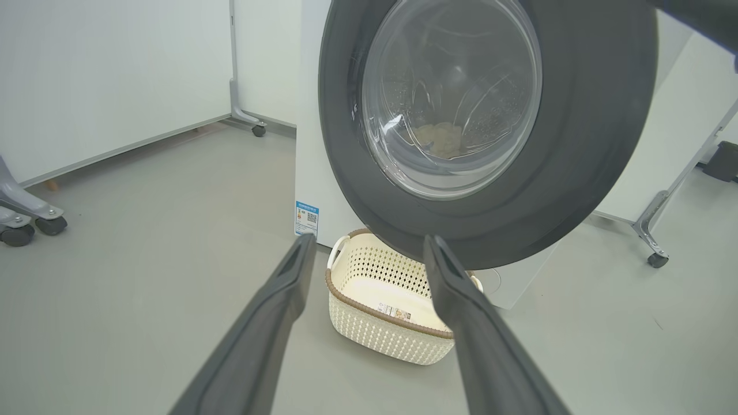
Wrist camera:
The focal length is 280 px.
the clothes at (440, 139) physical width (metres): 0.058
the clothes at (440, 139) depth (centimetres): 56.0
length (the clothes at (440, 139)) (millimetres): 106
